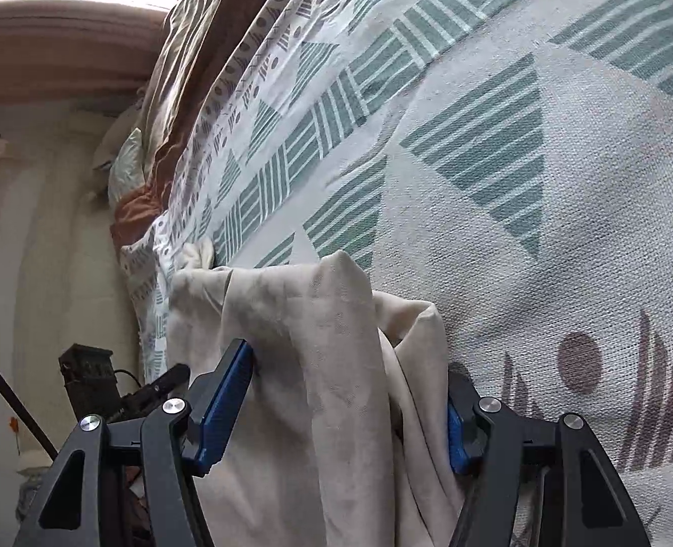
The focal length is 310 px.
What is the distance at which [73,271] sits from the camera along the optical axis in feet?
3.142

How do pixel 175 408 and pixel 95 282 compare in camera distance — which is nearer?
pixel 175 408

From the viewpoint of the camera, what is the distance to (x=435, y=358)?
0.302 feet

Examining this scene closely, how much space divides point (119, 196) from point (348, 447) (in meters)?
1.048

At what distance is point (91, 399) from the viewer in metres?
0.255

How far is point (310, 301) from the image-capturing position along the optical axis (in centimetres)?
10.4

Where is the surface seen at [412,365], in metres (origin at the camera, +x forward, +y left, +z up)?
(0.095, -0.024, -0.029)

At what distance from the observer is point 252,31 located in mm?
276

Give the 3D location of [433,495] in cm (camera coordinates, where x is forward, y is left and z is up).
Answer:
(8.1, -3.1, -7.2)

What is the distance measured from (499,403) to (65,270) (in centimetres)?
142.9

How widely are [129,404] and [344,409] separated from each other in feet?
0.730

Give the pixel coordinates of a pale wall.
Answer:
[23, 238]

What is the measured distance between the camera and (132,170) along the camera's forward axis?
0.800 meters

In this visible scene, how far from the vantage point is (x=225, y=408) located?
86mm

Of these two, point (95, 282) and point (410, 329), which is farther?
point (95, 282)

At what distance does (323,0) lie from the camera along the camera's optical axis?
0.182 m

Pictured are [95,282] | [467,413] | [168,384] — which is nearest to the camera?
[467,413]

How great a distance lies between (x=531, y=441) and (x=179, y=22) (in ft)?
3.868
